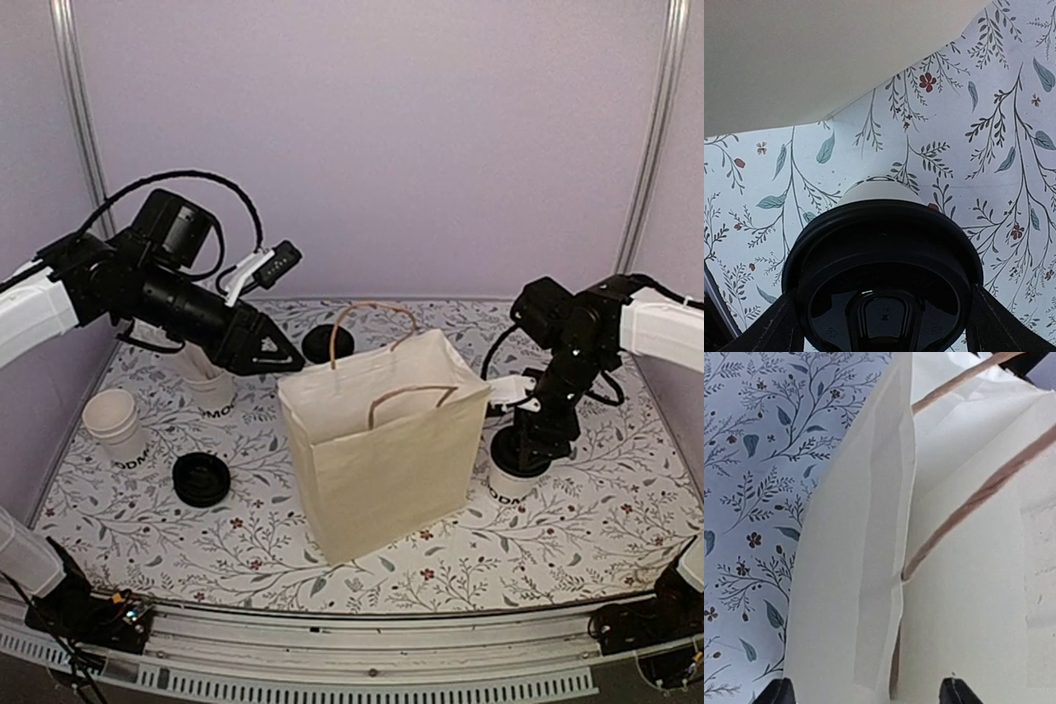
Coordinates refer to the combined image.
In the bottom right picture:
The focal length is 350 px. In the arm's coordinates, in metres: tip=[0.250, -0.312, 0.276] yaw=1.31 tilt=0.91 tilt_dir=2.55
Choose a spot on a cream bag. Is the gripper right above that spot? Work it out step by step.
Cream bag: pixel (983, 615)
Going straight down, the gripper lands at: (767, 664)
Error right in the picture ≈ 0.125 m
Error up in the picture ≈ 0.037 m
Picture right, in the arm's axes = (cos(yaw), sin(yaw)) = (cos(1.31), sin(1.31)) = (0.258, 0.966)
Picture up, in the arm's axes = (-sin(yaw), cos(yaw)) = (-0.966, 0.258)
Move = error right × picture right + error up × picture up = 0.125 × (0.258, 0.966) + 0.037 × (-0.966, 0.258) = (-0.003, 0.130) m
Target = tip + move = (0.250, -0.312) + (-0.003, 0.130) = (0.247, -0.182) m
Distance to move = √((-0.003)² + 0.130²) = 0.130 m
Lined up (within 0.02 m)? 0.130 ≥ 0.02, so no
